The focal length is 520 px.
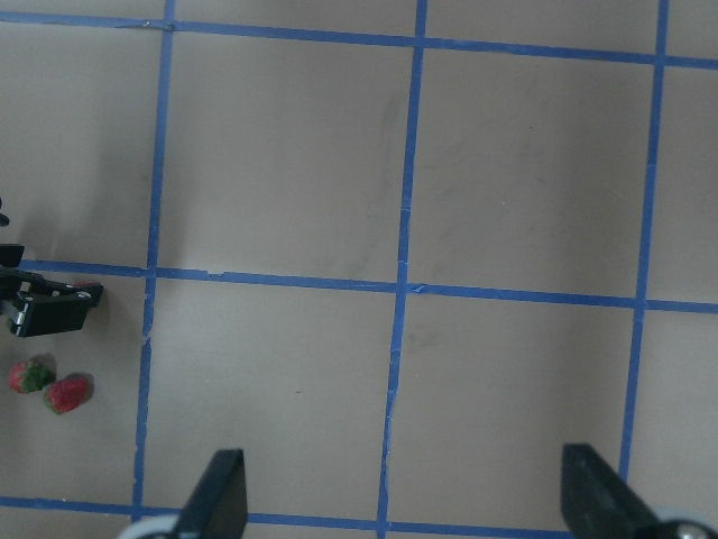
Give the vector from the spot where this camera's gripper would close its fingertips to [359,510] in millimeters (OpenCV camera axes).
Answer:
(-13, 179, 356)

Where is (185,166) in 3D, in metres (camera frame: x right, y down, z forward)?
(-0.168, -0.101, 0.501)

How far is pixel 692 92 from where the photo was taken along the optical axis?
50.6cm

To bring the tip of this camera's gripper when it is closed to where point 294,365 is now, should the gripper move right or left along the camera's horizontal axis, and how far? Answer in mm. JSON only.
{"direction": "left", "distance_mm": 77}

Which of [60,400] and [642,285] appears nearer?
[60,400]

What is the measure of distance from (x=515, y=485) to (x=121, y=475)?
0.390 meters

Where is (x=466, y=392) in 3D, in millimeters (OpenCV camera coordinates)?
(104, 119, 514)

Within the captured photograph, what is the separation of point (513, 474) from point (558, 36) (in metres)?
0.432

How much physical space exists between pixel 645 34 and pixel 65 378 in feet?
2.156

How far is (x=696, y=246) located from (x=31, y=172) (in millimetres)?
652

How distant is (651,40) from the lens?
1.655 ft

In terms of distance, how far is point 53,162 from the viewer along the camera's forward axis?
49.9cm

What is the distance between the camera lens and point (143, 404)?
50.9 cm

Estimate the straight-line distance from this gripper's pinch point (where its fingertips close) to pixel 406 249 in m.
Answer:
0.358

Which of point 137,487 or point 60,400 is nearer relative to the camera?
point 60,400

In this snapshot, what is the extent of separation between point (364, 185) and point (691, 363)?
1.215 ft

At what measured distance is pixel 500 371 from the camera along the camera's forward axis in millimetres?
514

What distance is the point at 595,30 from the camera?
1.650ft

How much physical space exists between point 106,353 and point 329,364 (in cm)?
21.8

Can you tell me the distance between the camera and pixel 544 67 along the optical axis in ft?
1.652

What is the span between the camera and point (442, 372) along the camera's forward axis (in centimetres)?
51.3

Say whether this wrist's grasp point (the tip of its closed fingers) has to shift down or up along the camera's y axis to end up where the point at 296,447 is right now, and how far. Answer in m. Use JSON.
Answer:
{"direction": "down", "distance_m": 0.115}

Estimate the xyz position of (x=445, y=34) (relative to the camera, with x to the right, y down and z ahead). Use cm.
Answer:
(8.2, -22.9, 50.1)

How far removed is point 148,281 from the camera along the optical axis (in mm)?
505
